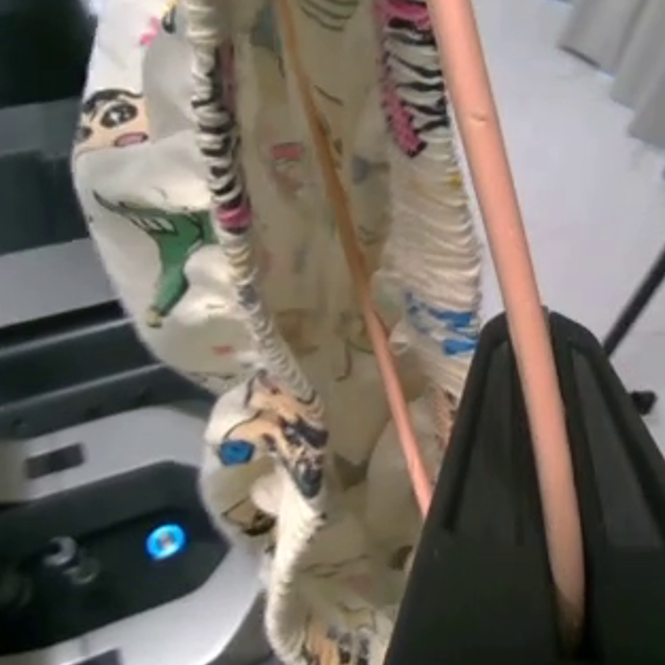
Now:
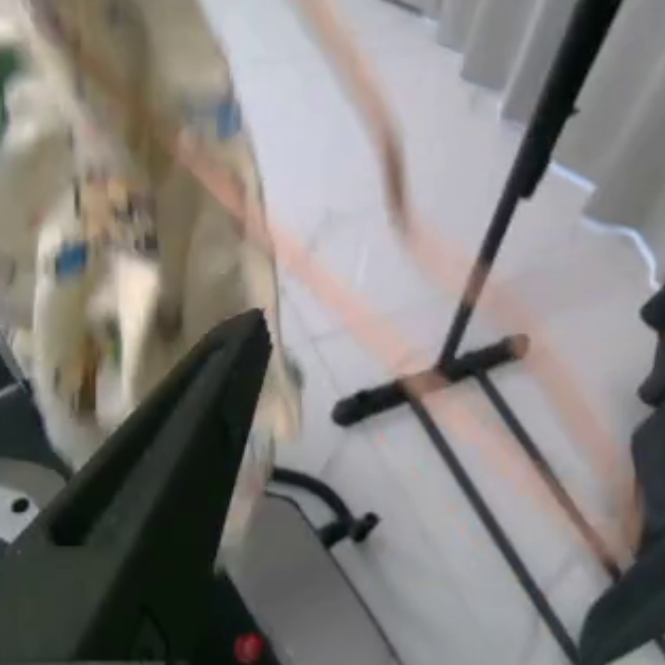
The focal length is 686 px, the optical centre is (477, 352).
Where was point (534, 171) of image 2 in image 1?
out of view
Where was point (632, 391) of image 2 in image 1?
out of view
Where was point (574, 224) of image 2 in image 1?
out of view
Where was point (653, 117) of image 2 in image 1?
out of view
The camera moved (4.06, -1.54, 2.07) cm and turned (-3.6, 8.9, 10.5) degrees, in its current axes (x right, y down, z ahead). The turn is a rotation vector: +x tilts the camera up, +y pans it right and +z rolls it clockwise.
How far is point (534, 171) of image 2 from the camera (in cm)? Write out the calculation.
Match in image 1: out of view, so can't triangulate
Depth by eye ≈ 86.9 cm
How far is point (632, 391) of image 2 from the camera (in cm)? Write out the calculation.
Match in image 1: out of view, so can't triangulate
Depth by eye ≈ 136.5 cm
